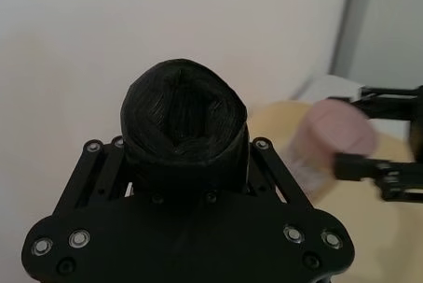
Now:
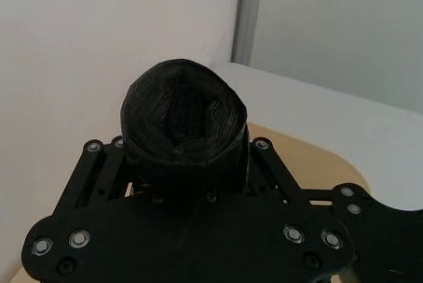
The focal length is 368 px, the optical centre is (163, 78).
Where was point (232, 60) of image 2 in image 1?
[331, 72]
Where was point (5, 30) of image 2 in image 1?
[189, 22]
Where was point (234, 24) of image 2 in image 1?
[336, 41]
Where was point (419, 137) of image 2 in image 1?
out of view
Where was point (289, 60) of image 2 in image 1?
[390, 78]
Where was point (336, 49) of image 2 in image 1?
out of view
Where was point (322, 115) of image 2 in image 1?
out of view
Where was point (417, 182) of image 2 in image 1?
out of view
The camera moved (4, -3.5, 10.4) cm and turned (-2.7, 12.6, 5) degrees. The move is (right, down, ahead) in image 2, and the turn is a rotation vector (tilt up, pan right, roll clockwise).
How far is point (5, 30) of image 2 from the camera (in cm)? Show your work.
Match in image 1: (189, 22)
Lens distortion: small
Corrected for the turn = (189, 22) rotated by (2.7, -12.6, -5) degrees = (102, 5)
Disparity in x = 102 - 5 = 97 px
Pixels from centre = 102 - 163 = -61 px
Depth = (focal length * move right - pixels from centre * move ahead) / disparity = (368 * 4 - (-61) * 10.4) / 97 = (1472 - (-634.4)) / 97 = 2106.4 / 97 = 21.7 cm
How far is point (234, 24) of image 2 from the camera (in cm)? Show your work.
Match in image 1: (336, 41)
Lens distortion: small
Corrected for the turn = (336, 41) rotated by (2.7, -12.6, -5) degrees = (242, 16)
Disparity in x = 242 - 234 = 8 px, too small to triangulate
Depth ≈ 70.5 cm
